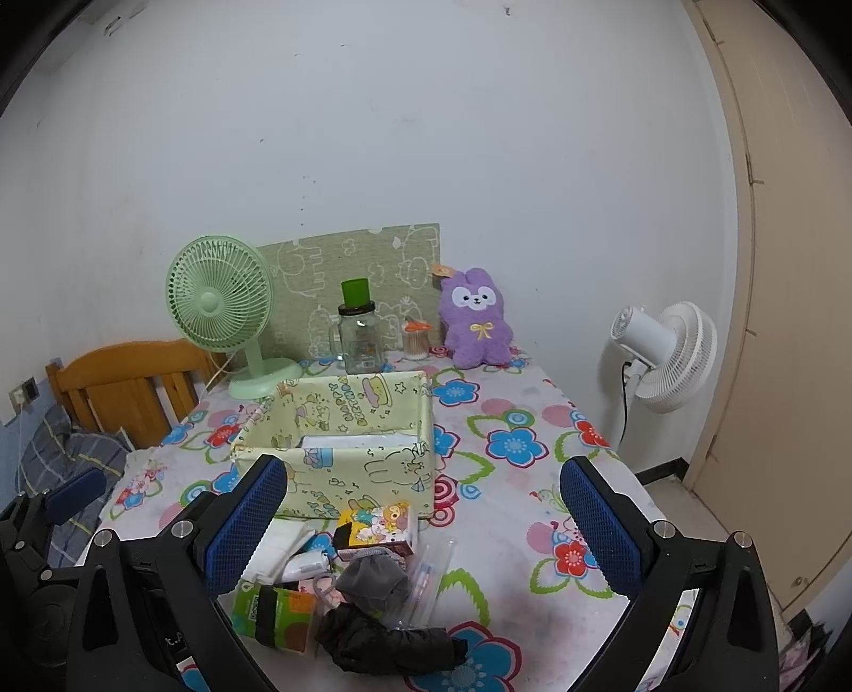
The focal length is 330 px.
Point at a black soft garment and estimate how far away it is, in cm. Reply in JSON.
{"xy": [356, 640], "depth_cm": 15.4}
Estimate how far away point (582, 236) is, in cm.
69.3
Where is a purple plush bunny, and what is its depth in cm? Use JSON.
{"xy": [472, 301], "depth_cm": 63.6}
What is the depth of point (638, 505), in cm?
27.1
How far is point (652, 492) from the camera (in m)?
1.049
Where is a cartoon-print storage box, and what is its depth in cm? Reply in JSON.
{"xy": [326, 479], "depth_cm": 27.8}
